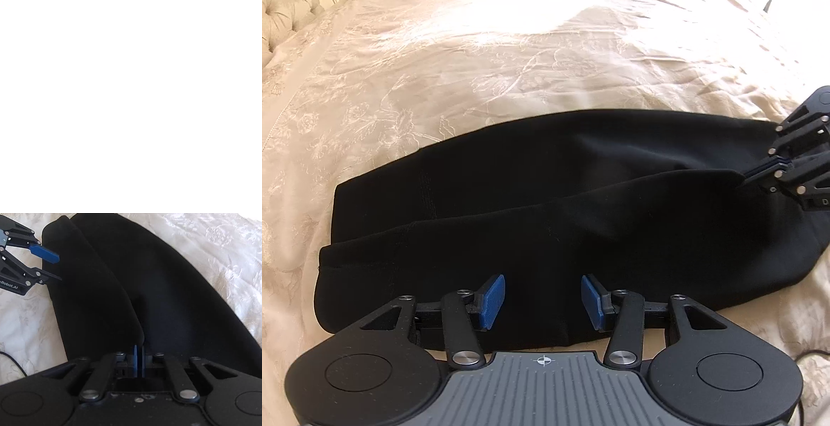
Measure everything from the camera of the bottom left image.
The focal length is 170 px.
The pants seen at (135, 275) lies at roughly 226 mm from the camera.
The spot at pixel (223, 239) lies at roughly 228 mm from the camera.
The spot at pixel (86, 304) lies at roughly 198 mm from the camera.
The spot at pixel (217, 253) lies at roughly 218 mm from the camera.
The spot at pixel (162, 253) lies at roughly 229 mm from the camera.
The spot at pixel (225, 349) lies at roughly 154 mm from the camera.
